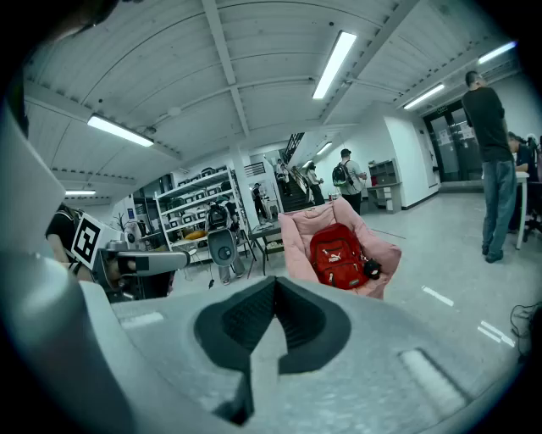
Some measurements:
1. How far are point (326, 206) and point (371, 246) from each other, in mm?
532 millimeters
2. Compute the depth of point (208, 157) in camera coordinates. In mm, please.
3301 millimeters
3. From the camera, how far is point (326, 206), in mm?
1114 millimeters
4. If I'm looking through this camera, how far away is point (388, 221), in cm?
221.8 centimeters
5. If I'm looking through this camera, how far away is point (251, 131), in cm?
298.5 centimeters
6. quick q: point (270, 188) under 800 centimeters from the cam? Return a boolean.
true
